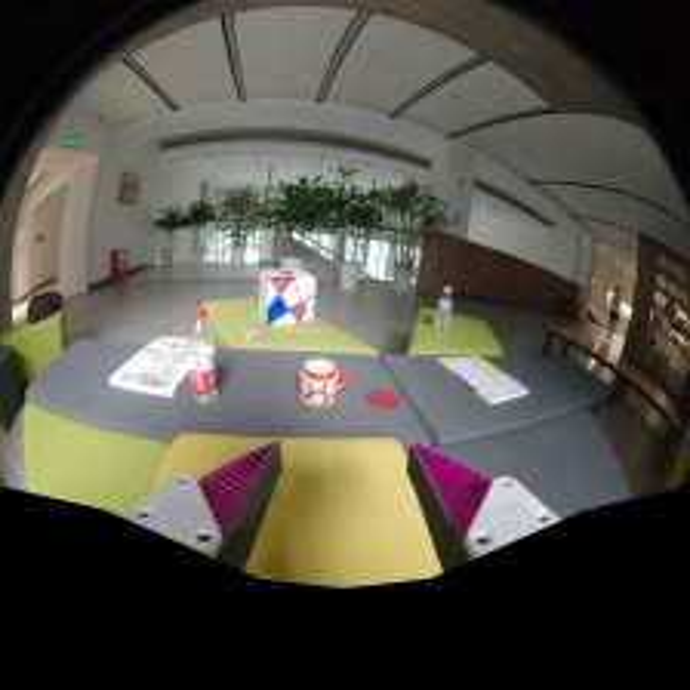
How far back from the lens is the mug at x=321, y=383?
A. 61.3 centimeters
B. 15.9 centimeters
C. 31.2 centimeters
A
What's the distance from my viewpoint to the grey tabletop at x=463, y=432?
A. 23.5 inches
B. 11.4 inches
A
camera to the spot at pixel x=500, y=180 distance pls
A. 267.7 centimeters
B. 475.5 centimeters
B
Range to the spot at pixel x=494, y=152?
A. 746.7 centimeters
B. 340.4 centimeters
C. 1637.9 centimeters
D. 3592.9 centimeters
B
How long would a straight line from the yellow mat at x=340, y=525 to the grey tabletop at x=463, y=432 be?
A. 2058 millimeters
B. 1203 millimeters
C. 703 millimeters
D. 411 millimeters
D
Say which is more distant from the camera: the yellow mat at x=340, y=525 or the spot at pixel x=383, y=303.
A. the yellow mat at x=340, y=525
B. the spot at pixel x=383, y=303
B
